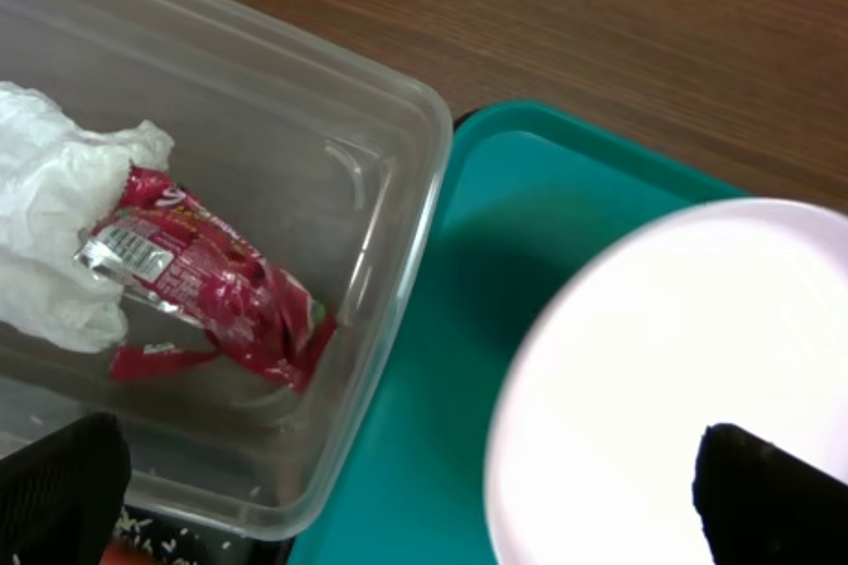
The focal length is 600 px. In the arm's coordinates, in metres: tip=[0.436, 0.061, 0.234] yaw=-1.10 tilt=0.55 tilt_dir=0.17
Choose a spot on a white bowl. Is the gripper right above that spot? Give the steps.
White bowl: at (753, 319)
Going straight down, the gripper lands at: (334, 325)
Offset right in the picture ≈ 0.153 m
Offset up in the picture ≈ 0.013 m
Picture right, in the arm's axes = (cos(yaw), sin(yaw)) = (cos(-1.10), sin(-1.10)) = (0.454, -0.891)
Picture up, in the arm's axes = (-sin(yaw), cos(yaw)) = (0.891, 0.454)
Move = offset right × picture right + offset up × picture up = 0.153 × (0.454, -0.891) + 0.013 × (0.891, 0.454) = (0.081, -0.130) m
Goal = tip + move = (0.436, 0.061) + (0.081, -0.130) = (0.517, -0.069) m
Distance to move = √(0.081² + (-0.130)²) = 0.153 m
Lined up (within 0.02 m)? 0.153 ≥ 0.02, so no
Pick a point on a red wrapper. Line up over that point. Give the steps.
Red wrapper: at (160, 245)
Going straight down, the gripper lands at: (334, 325)
Offset right in the picture ≈ -0.077 m
Offset up in the picture ≈ 0.039 m
Picture right, in the arm's axes = (cos(yaw), sin(yaw)) = (cos(-1.10), sin(-1.10)) = (0.454, -0.891)
Picture up, in the arm's axes = (-sin(yaw), cos(yaw)) = (0.891, 0.454)
Move = offset right × picture right + offset up × picture up = -0.077 × (0.454, -0.891) + 0.039 × (0.891, 0.454) = (0.000, 0.086) m
Goal = tip + move = (0.436, 0.061) + (0.000, 0.086) = (0.436, 0.147) m
Distance to move = √(0.000² + 0.086²) = 0.086 m
Lined up already (within 0.02 m)? 0.086 ≥ 0.02, so no
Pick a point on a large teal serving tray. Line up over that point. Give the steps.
Large teal serving tray: at (556, 186)
Going straight down, the gripper lands at: (334, 325)
Offset right in the picture ≈ 0.128 m
Offset up in the picture ≈ 0.081 m
Picture right, in the arm's axes = (cos(yaw), sin(yaw)) = (cos(-1.10), sin(-1.10)) = (0.454, -0.891)
Picture up, in the arm's axes = (-sin(yaw), cos(yaw)) = (0.891, 0.454)
Move = offset right × picture right + offset up × picture up = 0.128 × (0.454, -0.891) + 0.081 × (0.891, 0.454) = (0.130, -0.077) m
Goal = tip + move = (0.436, 0.061) + (0.130, -0.077) = (0.566, -0.016) m
Distance to move = √(0.130² + (-0.077)²) = 0.151 m
Lined up already (within 0.02 m)? 0.151 ≥ 0.02, so no
